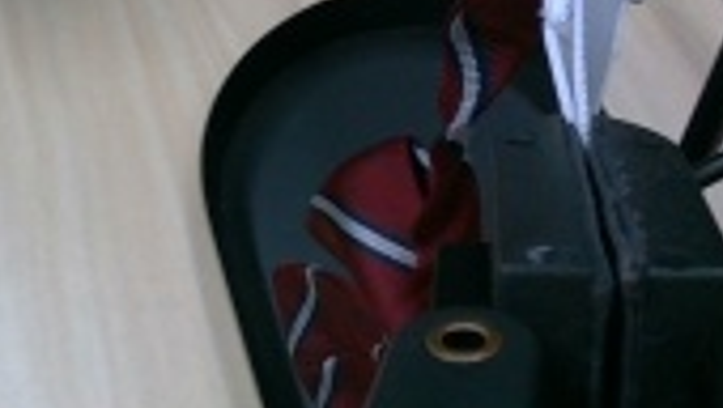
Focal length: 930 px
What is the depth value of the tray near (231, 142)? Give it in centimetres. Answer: 38.3 centimetres
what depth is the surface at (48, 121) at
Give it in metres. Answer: 0.400 metres
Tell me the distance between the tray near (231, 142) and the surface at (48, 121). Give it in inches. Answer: 3.1 inches
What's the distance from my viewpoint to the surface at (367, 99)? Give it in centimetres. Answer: 39.3 centimetres
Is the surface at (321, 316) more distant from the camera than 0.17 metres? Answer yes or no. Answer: Yes
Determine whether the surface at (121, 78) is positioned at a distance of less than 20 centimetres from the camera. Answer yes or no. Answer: No
